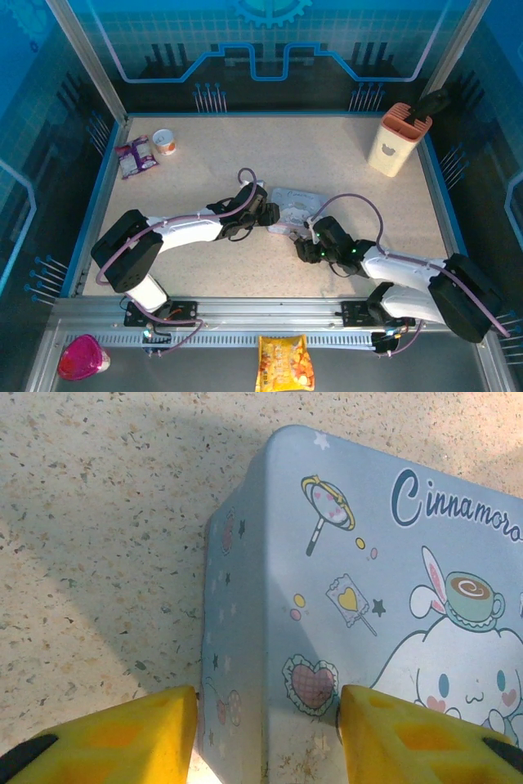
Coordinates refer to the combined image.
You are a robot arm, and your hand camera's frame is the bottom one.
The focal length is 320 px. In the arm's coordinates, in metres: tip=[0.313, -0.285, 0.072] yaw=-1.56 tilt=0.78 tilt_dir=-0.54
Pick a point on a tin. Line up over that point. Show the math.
Tin: pixel (343, 597)
Where the gripper would land: (265, 704)
Gap right in the image ≈ 0.022 m
Gap up in the image ≈ 0.033 m
Image right, in the arm's axes = (cos(yaw), sin(yaw)) = (cos(-1.56), sin(-1.56)) = (0.011, -1.000)
Image up, in the arm's axes = (-sin(yaw), cos(yaw)) = (1.000, 0.011)
Move = gap right × image right + gap up × image up = 0.022 × (0.011, -1.000) + 0.033 × (1.000, 0.011) = (0.033, -0.022) m
New position = tip + move = (0.313, -0.285) + (0.033, -0.022) = (0.346, -0.307) m
Distance to move = √(0.033² + (-0.022)²) = 0.040 m
Lined up already (within 0.02 m)? 0.040 ≥ 0.02, so no
